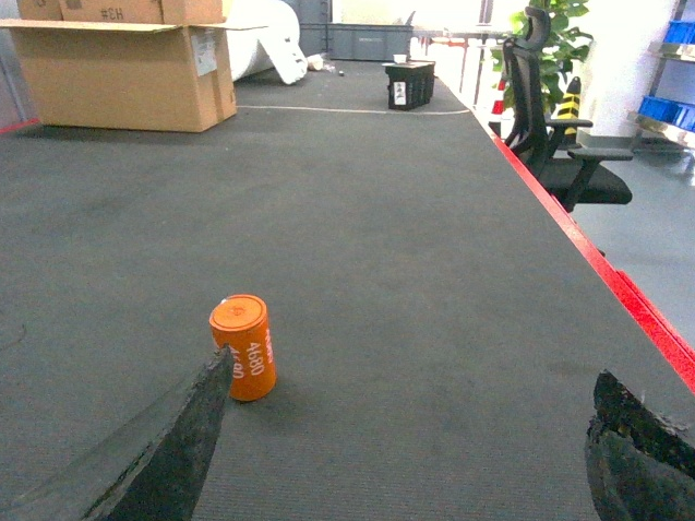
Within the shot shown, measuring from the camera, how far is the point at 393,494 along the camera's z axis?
0.30 meters

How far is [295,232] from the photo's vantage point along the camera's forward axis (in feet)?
2.16

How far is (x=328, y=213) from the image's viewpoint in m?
0.72

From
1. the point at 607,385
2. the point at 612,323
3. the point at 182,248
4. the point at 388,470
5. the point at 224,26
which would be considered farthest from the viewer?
the point at 224,26

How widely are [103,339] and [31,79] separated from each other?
41.09 inches

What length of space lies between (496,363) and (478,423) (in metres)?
0.08

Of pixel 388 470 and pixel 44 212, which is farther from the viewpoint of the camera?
pixel 44 212

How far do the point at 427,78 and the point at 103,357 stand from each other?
1.39 m

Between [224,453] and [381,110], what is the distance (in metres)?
1.29

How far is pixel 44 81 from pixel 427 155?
3.225ft

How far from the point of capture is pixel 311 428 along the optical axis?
1.139 ft

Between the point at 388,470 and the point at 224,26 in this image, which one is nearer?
the point at 388,470

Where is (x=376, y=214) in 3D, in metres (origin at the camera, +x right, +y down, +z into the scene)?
(0.048, -0.074, 0.719)

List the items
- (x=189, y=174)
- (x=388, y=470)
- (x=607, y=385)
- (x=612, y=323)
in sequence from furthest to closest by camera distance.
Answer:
(x=189, y=174)
(x=612, y=323)
(x=388, y=470)
(x=607, y=385)

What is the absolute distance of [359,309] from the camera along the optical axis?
1.588ft

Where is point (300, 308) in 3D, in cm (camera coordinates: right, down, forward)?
(-5.2, 5.3, 48.5)

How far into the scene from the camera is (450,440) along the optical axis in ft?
1.11

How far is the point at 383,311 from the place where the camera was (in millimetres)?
483

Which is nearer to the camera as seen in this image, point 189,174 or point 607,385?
point 607,385

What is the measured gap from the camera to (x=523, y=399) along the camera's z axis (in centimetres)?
37.4

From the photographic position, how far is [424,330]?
1.490 feet

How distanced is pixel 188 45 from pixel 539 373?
1.05m

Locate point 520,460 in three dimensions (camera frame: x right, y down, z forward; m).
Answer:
(0.131, 0.151, 0.324)
